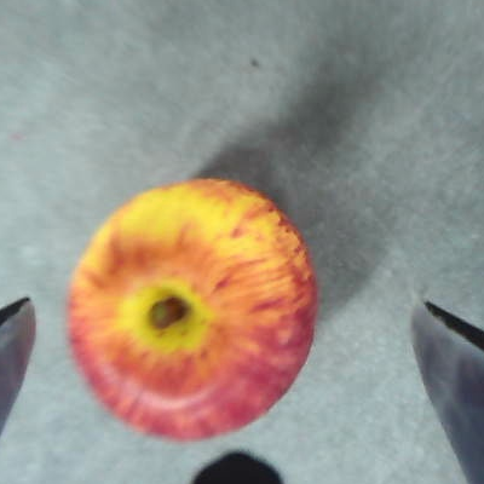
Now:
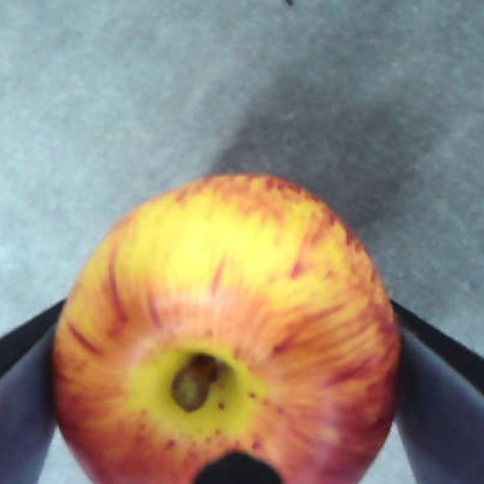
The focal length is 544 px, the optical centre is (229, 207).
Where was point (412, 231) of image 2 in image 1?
[347, 232]
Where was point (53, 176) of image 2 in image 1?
[74, 191]
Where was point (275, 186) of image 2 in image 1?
[234, 186]
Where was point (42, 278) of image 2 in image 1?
[61, 273]
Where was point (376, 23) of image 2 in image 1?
[317, 78]
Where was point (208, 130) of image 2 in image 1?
[194, 155]
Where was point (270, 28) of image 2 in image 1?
[240, 81]
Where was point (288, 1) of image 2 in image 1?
[253, 63]
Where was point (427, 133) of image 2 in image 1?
[356, 158]
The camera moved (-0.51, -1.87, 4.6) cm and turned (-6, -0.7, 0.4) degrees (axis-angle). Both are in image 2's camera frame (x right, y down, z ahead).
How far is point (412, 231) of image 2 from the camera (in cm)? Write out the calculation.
Same point in image 1: (347, 232)
Lens distortion: small
Corrected for the turn = (347, 232) rotated by (6, 0.7, -0.4) degrees = (354, 174)
Parallax in x = 354 - 412 = -58 px
Pixels from centre = 354 - 229 = 125 px
Depth = (focal length · move right - pixels from centre · move ahead) / parallax = (544 · (-0.51) - 125 · 4.6) / (-58) = (-277.44 - 575) / (-58) = -852.44 / (-58) = 14.7 cm
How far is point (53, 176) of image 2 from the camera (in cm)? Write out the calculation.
Same point in image 1: (74, 191)
Lens distortion: small
Corrected for the turn = (74, 191) rotated by (6, 0.7, -0.4) degrees = (80, 135)
Parallax in y = 135 - 176 = -41 px
Pixels from centre = 135 - 207 = -72 px
Depth = (focal length · move down - pixels from centre · move ahead) / parallax = (544 · (-1.87) - (-72) · 4.6) / (-41) = (-1017.28 - (-331.2)) / (-41) = -686.08 / (-41) = 16.7 cm
